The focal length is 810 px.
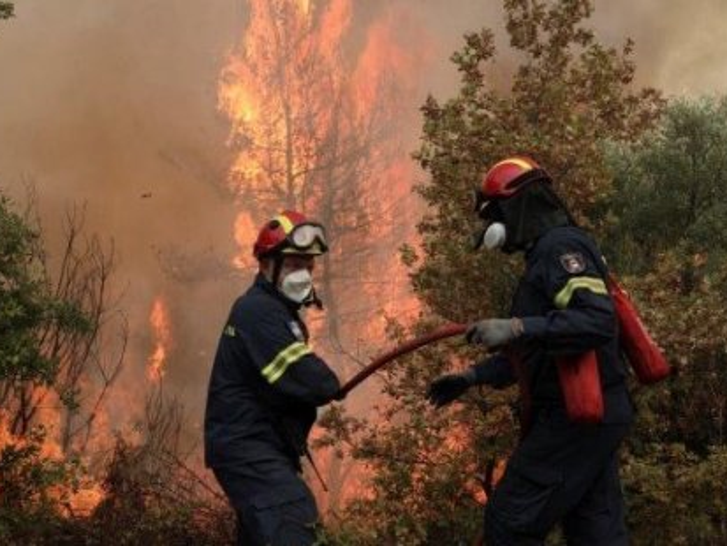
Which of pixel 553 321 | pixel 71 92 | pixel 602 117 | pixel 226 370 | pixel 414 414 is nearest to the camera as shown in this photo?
pixel 553 321

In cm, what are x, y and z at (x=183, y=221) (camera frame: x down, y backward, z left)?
(-201, -3143, 695)

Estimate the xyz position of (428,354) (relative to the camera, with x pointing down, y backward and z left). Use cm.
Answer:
(60, -593, -48)

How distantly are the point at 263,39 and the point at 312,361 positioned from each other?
3082cm

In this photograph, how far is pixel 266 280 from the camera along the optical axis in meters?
3.90

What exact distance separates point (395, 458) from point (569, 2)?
4.42 meters

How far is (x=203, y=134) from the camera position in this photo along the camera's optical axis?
31.7 m

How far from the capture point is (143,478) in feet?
25.9

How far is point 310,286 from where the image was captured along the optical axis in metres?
3.95

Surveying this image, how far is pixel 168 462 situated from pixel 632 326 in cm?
689

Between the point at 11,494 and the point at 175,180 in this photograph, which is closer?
the point at 11,494

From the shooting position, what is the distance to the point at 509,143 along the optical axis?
624 cm

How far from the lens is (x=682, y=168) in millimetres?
9698

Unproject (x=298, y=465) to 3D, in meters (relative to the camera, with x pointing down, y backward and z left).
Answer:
(0.91, -3.85, 0.31)

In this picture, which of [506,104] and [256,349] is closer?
[256,349]

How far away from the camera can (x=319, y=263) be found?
2716 cm

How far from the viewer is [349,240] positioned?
28.0m

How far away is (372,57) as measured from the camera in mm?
33655

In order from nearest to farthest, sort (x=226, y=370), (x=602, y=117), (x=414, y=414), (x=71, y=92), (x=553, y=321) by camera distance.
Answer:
(x=553, y=321) → (x=226, y=370) → (x=414, y=414) → (x=602, y=117) → (x=71, y=92)

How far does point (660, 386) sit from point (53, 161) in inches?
1057

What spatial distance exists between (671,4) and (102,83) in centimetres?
2306

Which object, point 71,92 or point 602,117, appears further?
point 71,92

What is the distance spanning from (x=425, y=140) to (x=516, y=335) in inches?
144
